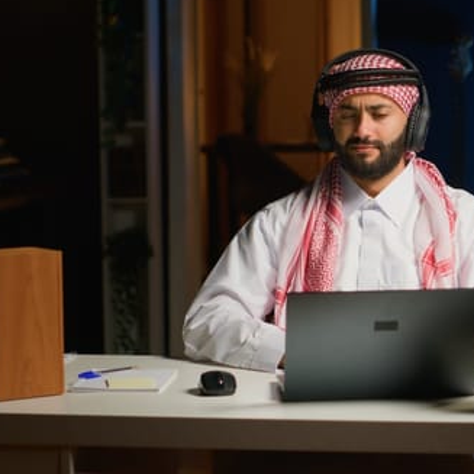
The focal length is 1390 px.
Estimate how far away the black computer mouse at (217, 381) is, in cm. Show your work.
Edges: (199, 382), (236, 383)
Real size ≈ 7.1 cm
Size in pixels = √((236 - 199)² + (383 - 382)²) = 37 px
Depth = focal length · real size / size in pixels = 1390 · 7.1 / 37 = 266.7 cm
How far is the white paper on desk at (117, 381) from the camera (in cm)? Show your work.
Edges: (76, 379), (173, 380)
Real size ≈ 18.9 cm
Size in pixels = √((173 - 76)² + (380 - 379)²) = 97 px
Depth = focal length · real size / size in pixels = 1390 · 18.9 / 97 = 270.8 cm
